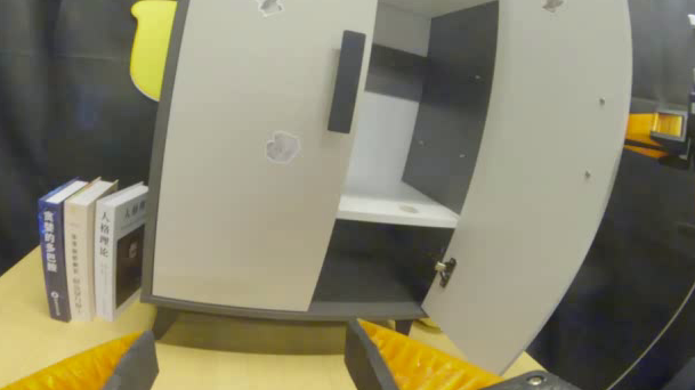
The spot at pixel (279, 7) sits 43 cm from the camera.
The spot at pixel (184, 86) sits 43 cm from the camera.
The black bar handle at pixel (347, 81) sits 45 cm from the camera.
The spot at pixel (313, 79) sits 48 cm from the camera.
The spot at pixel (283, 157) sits 51 cm from the camera.
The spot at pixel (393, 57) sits 77 cm from the camera.
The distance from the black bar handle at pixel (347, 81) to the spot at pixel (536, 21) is 34 cm.
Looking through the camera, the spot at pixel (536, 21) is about 46 cm away.
